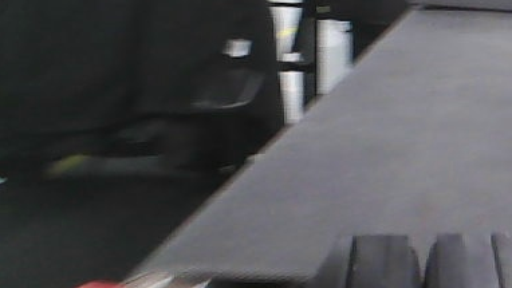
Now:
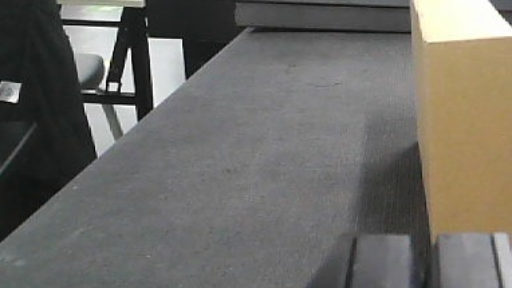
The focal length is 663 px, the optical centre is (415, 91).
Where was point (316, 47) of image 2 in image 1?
[478, 21]
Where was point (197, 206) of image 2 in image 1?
[421, 109]
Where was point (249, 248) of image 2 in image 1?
[464, 131]
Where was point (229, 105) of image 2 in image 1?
[422, 55]
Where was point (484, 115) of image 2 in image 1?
out of view
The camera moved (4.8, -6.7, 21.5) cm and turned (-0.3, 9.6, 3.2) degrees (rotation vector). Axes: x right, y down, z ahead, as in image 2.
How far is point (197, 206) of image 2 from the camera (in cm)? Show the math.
Match in image 1: (421, 109)
Lens distortion: small
With the camera's turn undone = (421, 109) rotated by (0.3, -9.6, -3.2) degrees = (310, 108)
Disparity in x = 310 - 197 = 113 px
Pixels from centre = 310 - 415 = -105 px
Depth = (focal length * move right - pixels from centre * move ahead) / disparity = (663 * 4.8 - (-105) * 21.5) / 113 = (3182.4 - (-2257.5)) / 113 = 5439.9 / 113 = 48.1 cm
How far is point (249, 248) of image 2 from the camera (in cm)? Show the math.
Match in image 1: (464, 131)
Lens distortion: small
With the camera's turn undone = (464, 131) rotated by (0.3, -9.6, -3.2) degrees = (355, 128)
Disparity in y = 128 - 248 = -120 px
Pixels from centre = 128 - 91 = 37 px
Depth = (focal length * move down - pixels from centre * move ahead) / disparity = (663 * (-6.7) - 37 * 21.5) / (-120) = (-4442.1 - 795.5) / (-120) = -5237.6 / (-120) = 43.6 cm
